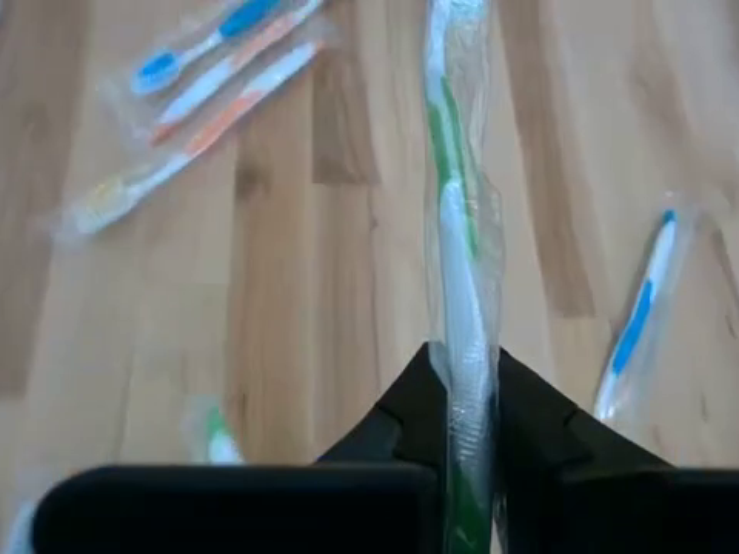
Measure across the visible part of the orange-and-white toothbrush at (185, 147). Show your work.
Physical size ≈ 18.2 cm
Endpoints: (57, 237), (315, 58)
Size in pixels = √((315 - 57)² + (237 - 58)²) = 314 px
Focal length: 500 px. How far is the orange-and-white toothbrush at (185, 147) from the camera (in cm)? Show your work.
Depth = focal length · physical size / size in pixels = 500 · 18.2 / 314 = 29.0 cm
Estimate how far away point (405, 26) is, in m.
0.34
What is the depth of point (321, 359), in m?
0.26
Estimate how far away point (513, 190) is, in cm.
31.2
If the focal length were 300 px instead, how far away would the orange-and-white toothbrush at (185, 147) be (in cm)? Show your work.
Depth = focal length · physical size / size in pixels = 300 · 18.2 / 314 = 17.4 cm
